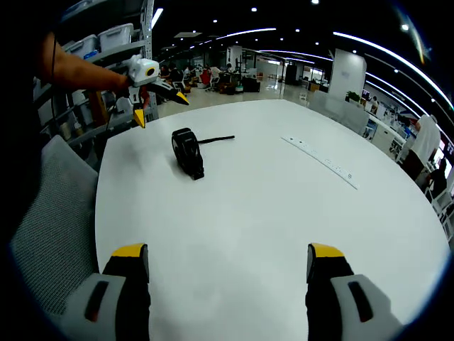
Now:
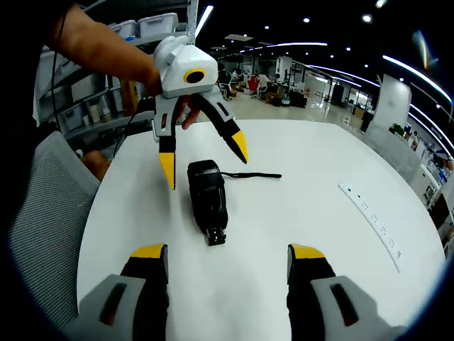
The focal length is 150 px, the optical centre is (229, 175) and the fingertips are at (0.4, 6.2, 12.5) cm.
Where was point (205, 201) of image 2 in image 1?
[187, 147]
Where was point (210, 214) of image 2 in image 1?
[191, 157]
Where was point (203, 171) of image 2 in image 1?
[182, 132]
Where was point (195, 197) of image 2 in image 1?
[180, 149]
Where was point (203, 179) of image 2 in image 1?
[183, 135]
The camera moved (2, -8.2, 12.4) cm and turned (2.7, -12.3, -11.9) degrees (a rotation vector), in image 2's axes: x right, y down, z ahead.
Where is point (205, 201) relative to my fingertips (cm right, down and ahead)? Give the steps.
Same point in image 1: (187, 147)
Lens distortion: small
Without the rotation = (187, 147) rotated by (-2.7, 12.3, 11.9) degrees = (226, 151)
Parallax in y = 151 - 201 = -50 px
Pixels from centre = 151 - 175 = -24 px
Depth = (focal length * move down - pixels from centre * move ahead) / parallax = (150 * (-8.2) - (-24) * 12.4) / (-50) = (-1230 - (-297.6)) / (-50) = -932.4 / (-50) = 18.6 cm
Right of the camera = (x - centre x) * depth / focal length = (205 - 229) * 18.6 / 150 = -3.0 cm
Down from the camera = (y - centre y) * depth / focal length = (201 - 175) * 18.6 / 150 = 3.2 cm
Offset = (right, down, depth) - fingertips = (-3.0, 3.2, 18.6) - (0.4, 6.2, 12.5) = (-3.4, -3.0, 6.1) cm
If I closed now, would that point be between the fingertips? no
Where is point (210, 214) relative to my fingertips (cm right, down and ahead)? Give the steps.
Same point in image 1: (191, 157)
Lens distortion: too large to triangulate
Depth by eye ≈ 19.1 cm
Right of the camera ≈ -2.5 cm
Down from the camera ≈ 5.2 cm
Offset = (right, down, depth) - fingertips = (-2.5, 5.2, 19.1) - (0.4, 6.2, 12.5) = (-2.9, -1.0, 6.6) cm
If I closed now, would that point be between the fingertips? no
